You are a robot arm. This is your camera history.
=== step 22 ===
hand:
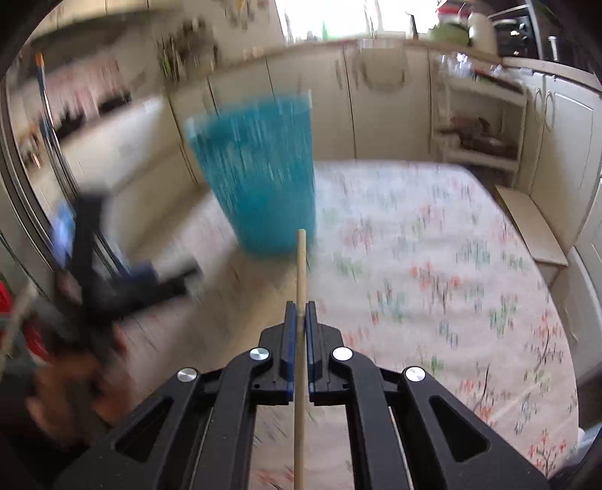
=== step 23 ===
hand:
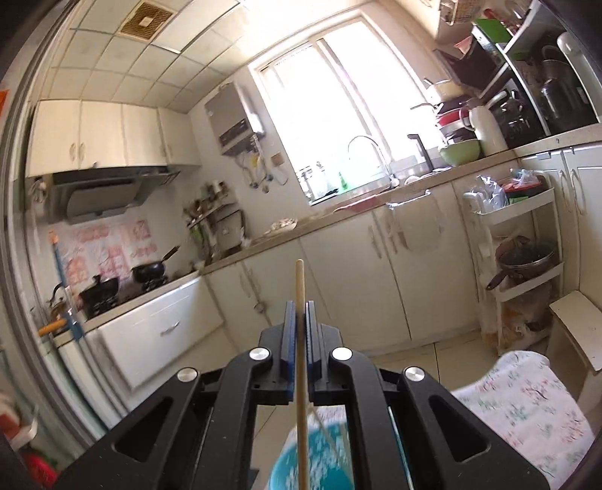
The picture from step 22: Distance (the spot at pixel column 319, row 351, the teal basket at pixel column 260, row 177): 6.0 inches.
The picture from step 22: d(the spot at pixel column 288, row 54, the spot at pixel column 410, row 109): 23.6 inches.
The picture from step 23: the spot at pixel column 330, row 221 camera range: 39.3 inches.
